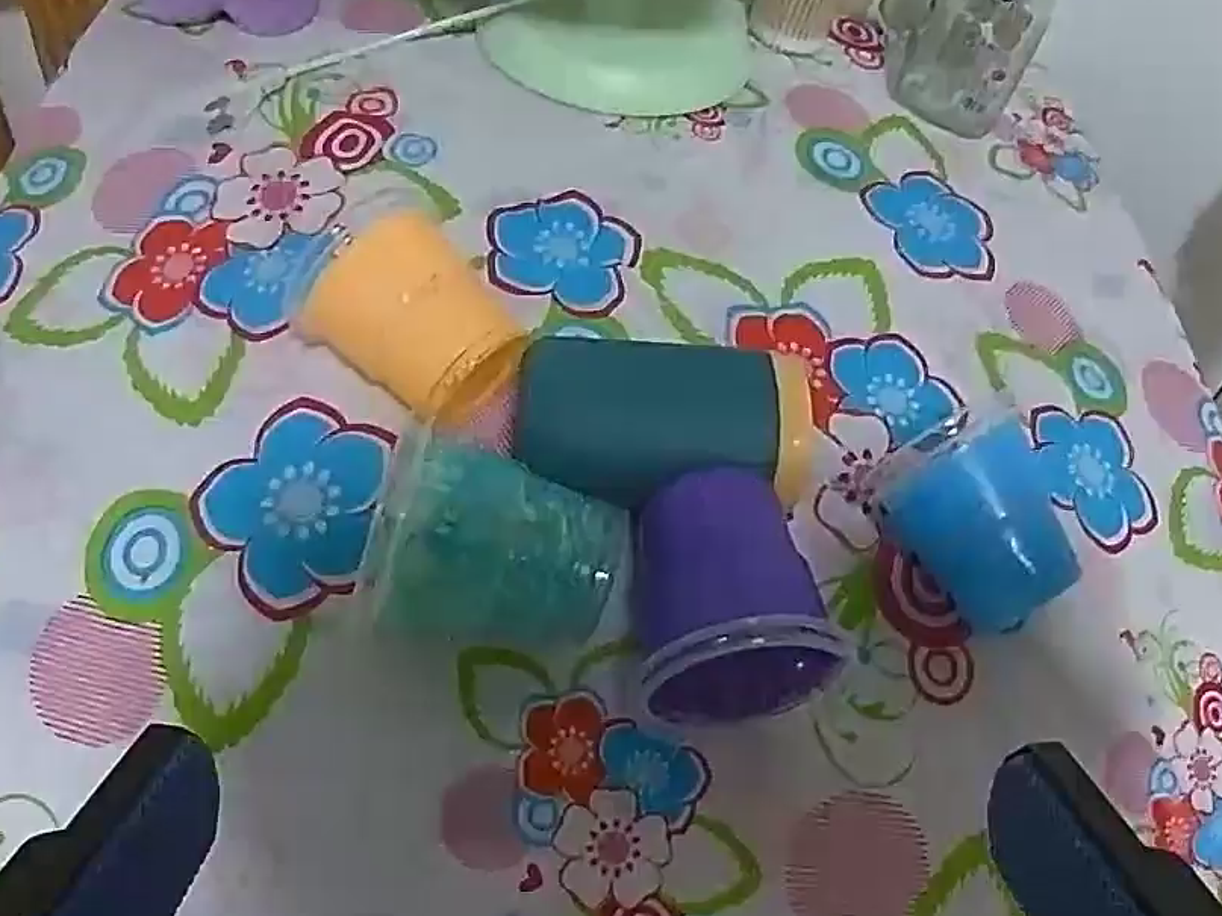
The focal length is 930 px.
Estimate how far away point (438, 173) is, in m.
0.466
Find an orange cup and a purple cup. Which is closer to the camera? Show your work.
Orange cup: at (408, 321), depth ≈ 34.4 cm
Purple cup: at (733, 609), depth ≈ 28.3 cm
Depths: 28.3 < 34.4
Closer: purple cup
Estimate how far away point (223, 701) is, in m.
0.310
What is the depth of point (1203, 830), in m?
0.329
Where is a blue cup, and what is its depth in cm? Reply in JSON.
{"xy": [975, 518], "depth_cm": 33.7}
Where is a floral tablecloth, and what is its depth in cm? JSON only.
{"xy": [347, 775], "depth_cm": 30.4}
